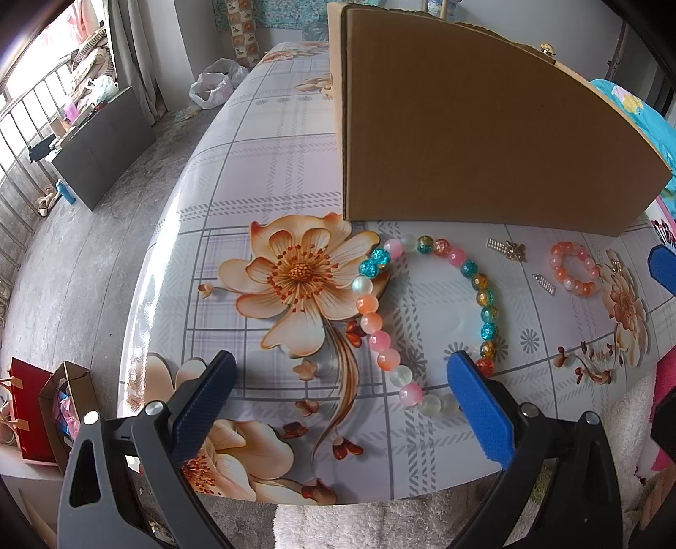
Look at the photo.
In camera coordinates, point (352, 458) has a depth of 0.097 metres.
Seen from the camera, point (272, 417) lies at a depth of 0.104 metres.
From the lens, point (475, 144) is about 0.092 metres away.
Straight-line distance, point (441, 116) to point (284, 109): 0.203 metres.
